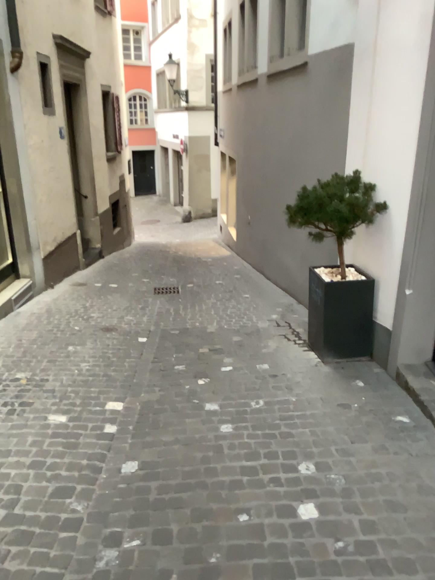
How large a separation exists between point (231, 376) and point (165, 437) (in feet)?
3.31

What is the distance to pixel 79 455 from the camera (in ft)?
8.77

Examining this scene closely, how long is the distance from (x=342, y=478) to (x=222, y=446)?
693 millimetres

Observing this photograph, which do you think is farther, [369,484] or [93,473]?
[93,473]

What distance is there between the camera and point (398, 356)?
3.49m

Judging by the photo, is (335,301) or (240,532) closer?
(240,532)

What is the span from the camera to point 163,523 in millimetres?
2152

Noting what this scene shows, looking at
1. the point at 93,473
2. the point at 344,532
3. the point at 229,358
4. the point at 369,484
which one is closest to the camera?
the point at 344,532

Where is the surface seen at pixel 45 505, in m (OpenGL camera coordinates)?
(-0.82, -1.03, -2.27)

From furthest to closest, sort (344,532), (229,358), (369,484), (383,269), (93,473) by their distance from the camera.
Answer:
1. (229,358)
2. (383,269)
3. (93,473)
4. (369,484)
5. (344,532)

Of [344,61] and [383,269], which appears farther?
[344,61]

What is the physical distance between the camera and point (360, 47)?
3.95 metres

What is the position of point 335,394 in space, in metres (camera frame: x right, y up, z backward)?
(0.82, -0.74, -3.36)

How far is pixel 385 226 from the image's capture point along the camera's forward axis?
11.8 ft

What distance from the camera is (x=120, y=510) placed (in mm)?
2250

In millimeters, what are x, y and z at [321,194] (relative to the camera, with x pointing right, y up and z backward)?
(822, 743, -3812)

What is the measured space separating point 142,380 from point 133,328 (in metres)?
1.33

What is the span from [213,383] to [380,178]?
2.04 m

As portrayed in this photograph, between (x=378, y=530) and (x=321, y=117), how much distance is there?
3979 mm

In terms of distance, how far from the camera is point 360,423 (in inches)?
115

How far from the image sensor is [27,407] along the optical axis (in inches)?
126

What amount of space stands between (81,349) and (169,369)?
946mm

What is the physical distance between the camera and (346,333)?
3.94m
